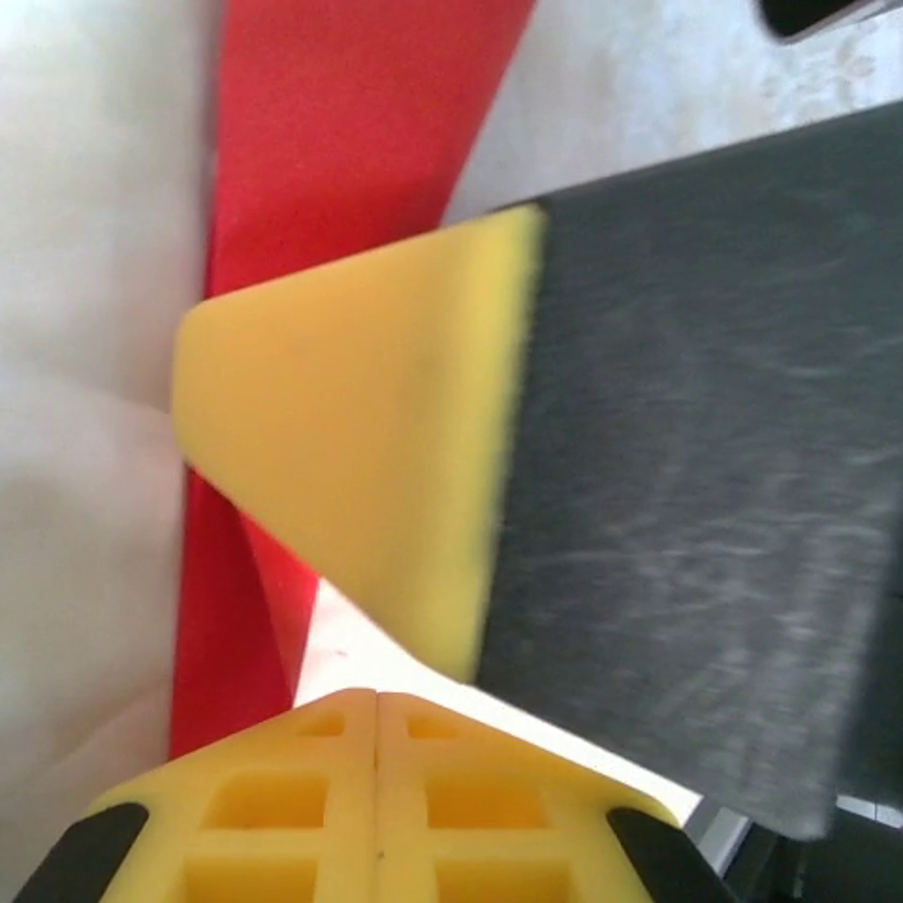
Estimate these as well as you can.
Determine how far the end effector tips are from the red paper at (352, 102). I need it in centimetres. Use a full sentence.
From the fingertips, the distance to the red paper comes to 8.3 centimetres.
